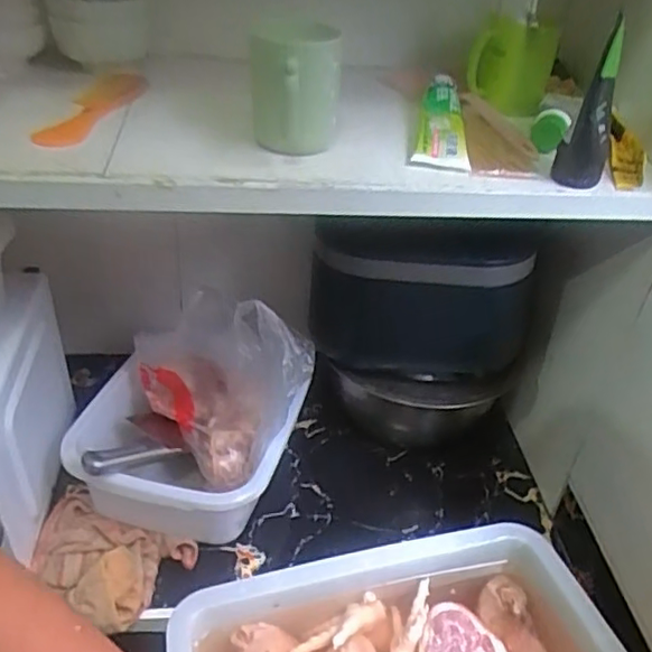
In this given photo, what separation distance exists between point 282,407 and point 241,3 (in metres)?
0.427

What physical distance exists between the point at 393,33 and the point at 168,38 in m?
0.190

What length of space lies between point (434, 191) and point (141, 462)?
45.3cm

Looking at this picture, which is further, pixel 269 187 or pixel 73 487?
pixel 73 487

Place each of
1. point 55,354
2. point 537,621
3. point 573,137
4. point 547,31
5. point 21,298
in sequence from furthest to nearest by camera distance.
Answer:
point 55,354, point 21,298, point 537,621, point 547,31, point 573,137

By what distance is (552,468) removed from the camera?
32.66 inches

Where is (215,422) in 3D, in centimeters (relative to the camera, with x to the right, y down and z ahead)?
(-13.7, 12.0, 82.9)

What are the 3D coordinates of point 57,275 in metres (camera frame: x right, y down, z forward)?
(-0.353, -0.067, 0.887)

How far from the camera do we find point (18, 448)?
695 millimetres

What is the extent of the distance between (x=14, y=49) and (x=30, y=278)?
0.269 metres

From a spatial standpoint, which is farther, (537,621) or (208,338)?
(208,338)

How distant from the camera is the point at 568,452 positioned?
2.605 feet

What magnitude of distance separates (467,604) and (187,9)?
57.9 centimetres

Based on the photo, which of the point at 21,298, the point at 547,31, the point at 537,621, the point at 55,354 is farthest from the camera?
the point at 55,354

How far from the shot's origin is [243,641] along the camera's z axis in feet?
1.983

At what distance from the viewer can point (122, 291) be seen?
0.897m

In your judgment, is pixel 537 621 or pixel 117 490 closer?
pixel 537 621

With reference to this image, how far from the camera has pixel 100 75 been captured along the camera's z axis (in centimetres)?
66.4

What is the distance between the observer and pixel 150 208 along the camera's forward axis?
537 mm

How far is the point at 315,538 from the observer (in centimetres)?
83.0

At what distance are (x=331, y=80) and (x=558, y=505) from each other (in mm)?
590

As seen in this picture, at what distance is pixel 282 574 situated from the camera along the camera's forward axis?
622 mm

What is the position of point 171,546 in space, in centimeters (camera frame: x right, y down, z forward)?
(-17.6, 25.2, 76.3)
